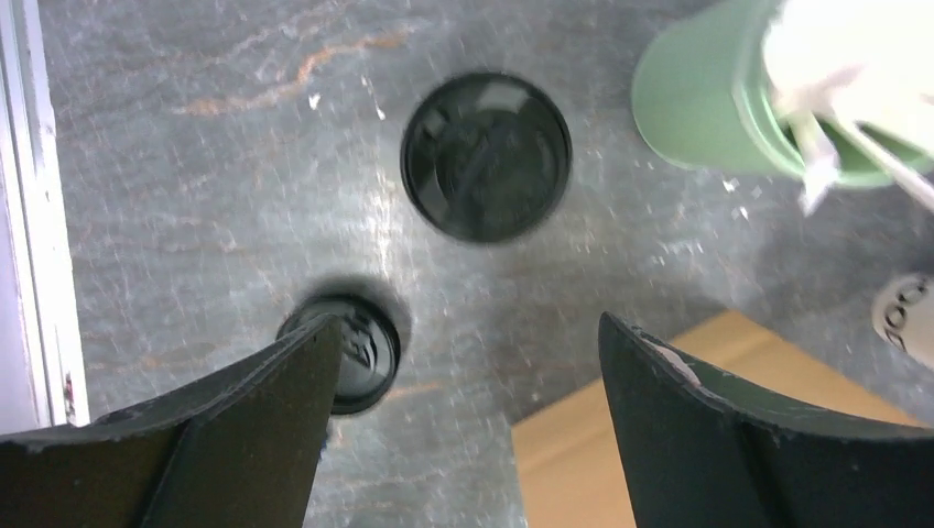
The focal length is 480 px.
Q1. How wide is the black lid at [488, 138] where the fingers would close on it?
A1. 86 millimetres

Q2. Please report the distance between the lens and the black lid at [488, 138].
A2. 235 millimetres

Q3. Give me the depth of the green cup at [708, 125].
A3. 253 millimetres

